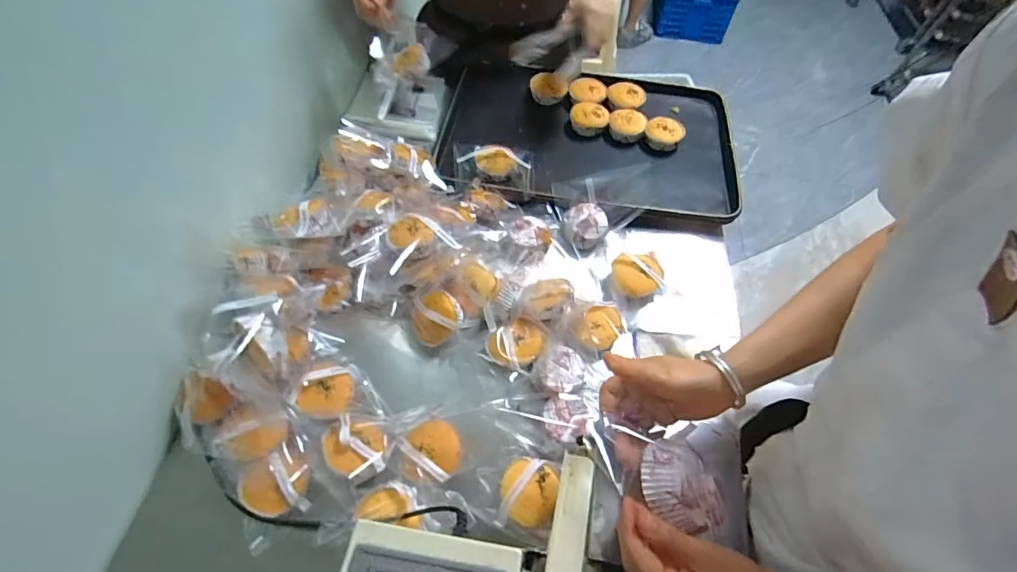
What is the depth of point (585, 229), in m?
0.776
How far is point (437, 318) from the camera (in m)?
0.657
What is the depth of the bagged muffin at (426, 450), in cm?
60.2
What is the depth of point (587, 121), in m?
0.923
